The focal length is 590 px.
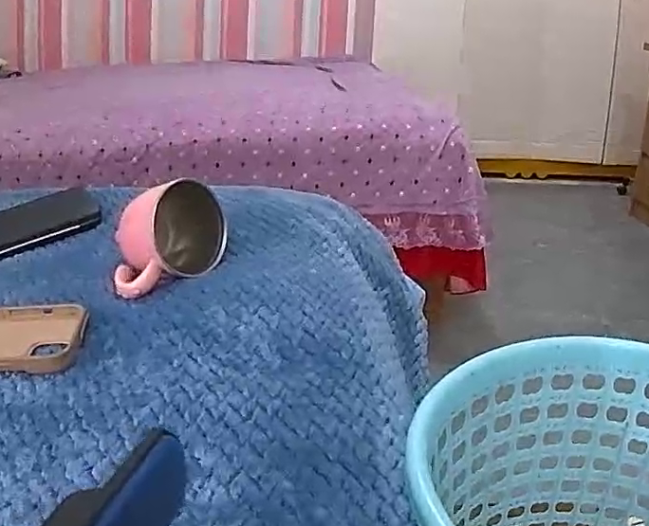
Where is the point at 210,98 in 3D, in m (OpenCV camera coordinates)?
(-0.309, -0.428, 1.480)

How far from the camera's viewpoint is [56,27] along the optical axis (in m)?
2.775

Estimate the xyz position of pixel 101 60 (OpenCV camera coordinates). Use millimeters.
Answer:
(-1236, -1074, 2877)

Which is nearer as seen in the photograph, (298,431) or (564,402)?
(298,431)

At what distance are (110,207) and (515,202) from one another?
2002 millimetres

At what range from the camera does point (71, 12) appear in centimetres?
275.3

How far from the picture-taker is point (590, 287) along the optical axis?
157.8 cm

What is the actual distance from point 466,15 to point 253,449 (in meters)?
2.485

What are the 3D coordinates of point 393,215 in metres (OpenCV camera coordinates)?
(0.142, -0.098, 1.205)

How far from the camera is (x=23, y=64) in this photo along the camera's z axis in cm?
282.7

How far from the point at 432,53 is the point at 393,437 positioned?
238.7 centimetres

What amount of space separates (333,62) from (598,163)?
4.574 ft

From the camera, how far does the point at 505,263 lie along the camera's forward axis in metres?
1.755

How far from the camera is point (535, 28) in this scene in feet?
7.882

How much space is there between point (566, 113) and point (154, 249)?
2589 mm

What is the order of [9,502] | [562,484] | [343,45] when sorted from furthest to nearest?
[343,45]
[562,484]
[9,502]

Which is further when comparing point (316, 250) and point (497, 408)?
point (316, 250)

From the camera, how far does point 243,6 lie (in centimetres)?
284.1

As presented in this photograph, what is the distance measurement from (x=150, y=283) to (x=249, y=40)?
2.767 meters

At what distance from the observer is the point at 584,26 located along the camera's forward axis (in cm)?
240.1

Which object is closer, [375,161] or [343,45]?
[375,161]

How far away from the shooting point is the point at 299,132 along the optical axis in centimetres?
115.9

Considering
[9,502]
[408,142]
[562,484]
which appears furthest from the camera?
[408,142]
